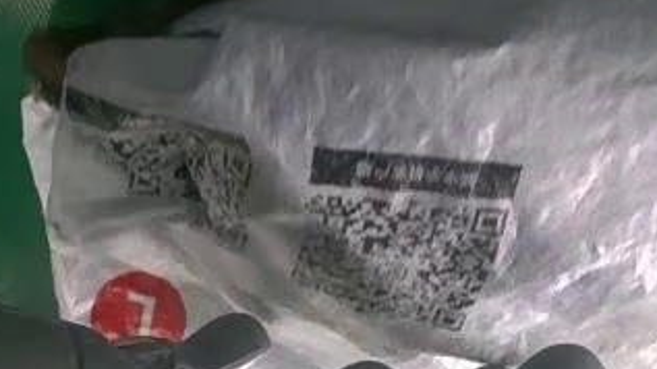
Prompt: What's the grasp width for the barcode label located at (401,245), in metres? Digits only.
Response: 0.018

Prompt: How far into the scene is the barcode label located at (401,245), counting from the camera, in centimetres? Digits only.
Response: 8.6

